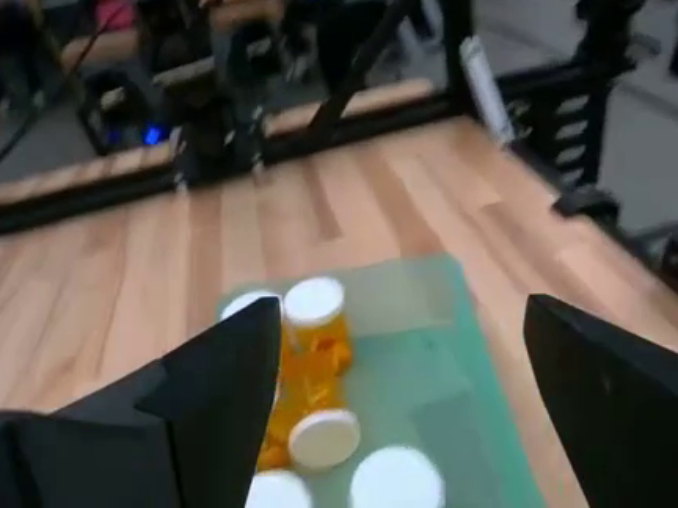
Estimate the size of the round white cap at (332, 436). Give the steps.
True size ~ 4.7 cm
Endpoints: (289, 451), (359, 428)
Apparent size = sqrt((359 - 289)**2 + (451 - 428)**2) = 74 px
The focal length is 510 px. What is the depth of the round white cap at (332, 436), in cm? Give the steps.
Distance from the camera = focal length * true size / apparent size = 510 * 4.7 / 74 = 32.4 cm
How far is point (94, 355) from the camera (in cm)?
46.6
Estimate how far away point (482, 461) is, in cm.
32.9
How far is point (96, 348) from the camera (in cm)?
47.4
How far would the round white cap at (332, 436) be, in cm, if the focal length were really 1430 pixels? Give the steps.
Distance from the camera = focal length * true size / apparent size = 1430 * 4.7 / 74 = 90.8 cm
